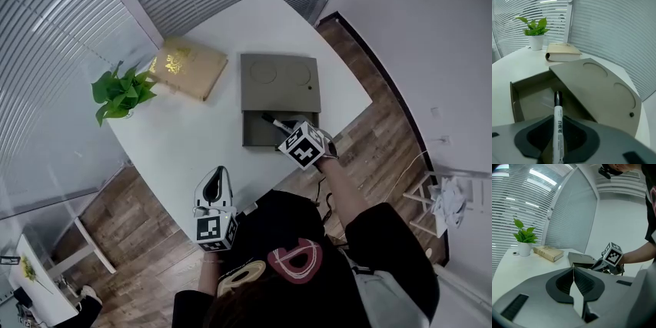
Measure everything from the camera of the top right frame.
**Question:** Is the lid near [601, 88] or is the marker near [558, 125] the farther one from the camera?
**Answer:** the lid

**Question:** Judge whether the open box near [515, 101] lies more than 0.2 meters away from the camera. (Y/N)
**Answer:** N

